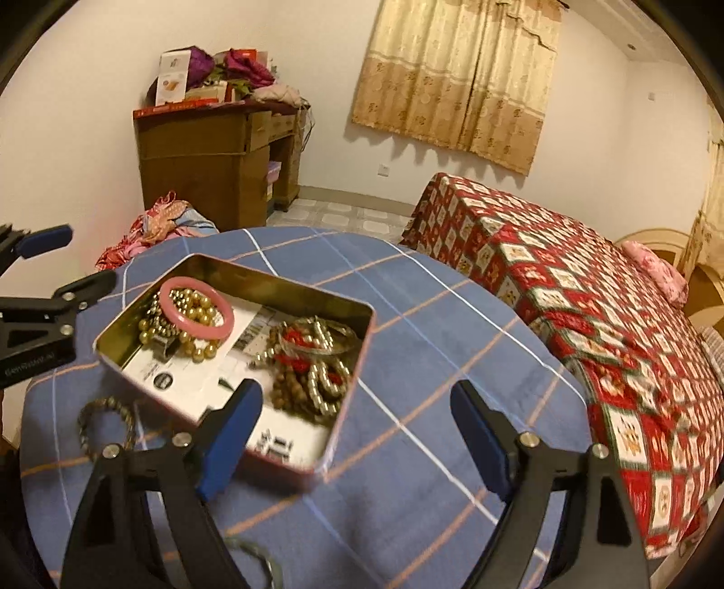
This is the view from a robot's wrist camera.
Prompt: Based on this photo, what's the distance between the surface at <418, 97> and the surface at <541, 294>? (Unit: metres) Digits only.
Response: 1.881

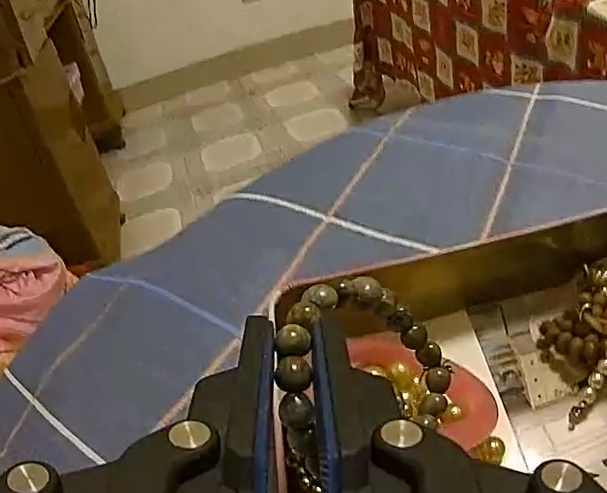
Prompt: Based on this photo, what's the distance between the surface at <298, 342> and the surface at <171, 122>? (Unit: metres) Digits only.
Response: 1.983

